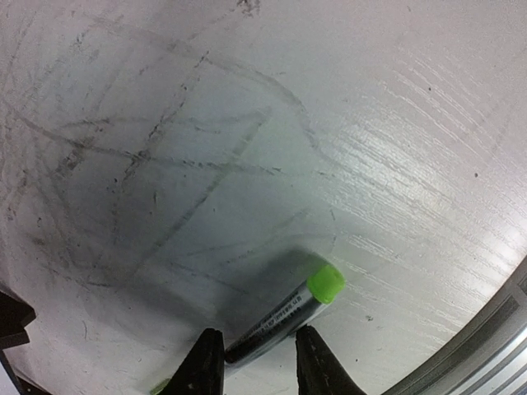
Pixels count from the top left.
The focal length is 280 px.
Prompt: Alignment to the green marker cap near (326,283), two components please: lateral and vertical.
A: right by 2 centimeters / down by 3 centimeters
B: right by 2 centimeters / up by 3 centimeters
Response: B

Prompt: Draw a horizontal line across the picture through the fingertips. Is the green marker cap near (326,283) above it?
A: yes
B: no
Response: A

